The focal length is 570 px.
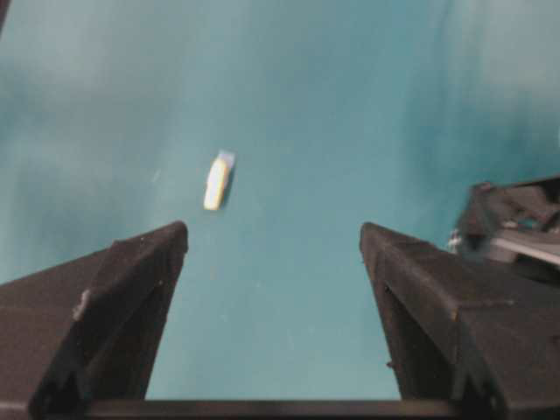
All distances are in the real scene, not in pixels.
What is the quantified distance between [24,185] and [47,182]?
1.2 centimetres

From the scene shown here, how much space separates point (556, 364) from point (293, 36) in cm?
26.2

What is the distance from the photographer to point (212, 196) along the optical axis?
0.29 meters

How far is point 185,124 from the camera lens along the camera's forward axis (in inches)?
11.91

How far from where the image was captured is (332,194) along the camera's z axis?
30.2cm

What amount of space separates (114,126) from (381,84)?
145mm

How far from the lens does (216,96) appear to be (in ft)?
1.00

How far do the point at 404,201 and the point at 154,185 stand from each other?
5.24 inches

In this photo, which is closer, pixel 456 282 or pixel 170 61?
pixel 456 282

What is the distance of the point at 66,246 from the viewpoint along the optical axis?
0.975ft

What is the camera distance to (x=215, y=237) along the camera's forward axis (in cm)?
30.0

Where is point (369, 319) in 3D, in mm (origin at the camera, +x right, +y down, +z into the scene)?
(49, 54, 299)

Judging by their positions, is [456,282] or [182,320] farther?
[182,320]

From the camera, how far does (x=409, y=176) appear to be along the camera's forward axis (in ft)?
1.00

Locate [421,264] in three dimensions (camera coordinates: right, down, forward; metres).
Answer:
(0.028, 0.009, 0.108)

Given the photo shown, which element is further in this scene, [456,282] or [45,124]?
[45,124]

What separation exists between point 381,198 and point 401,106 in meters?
0.05

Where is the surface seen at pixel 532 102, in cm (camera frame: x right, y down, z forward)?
(13.9, -6.2, 30.7)

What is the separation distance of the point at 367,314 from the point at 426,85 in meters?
0.13

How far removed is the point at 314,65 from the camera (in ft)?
1.00

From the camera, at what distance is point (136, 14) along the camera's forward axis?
1.002 feet
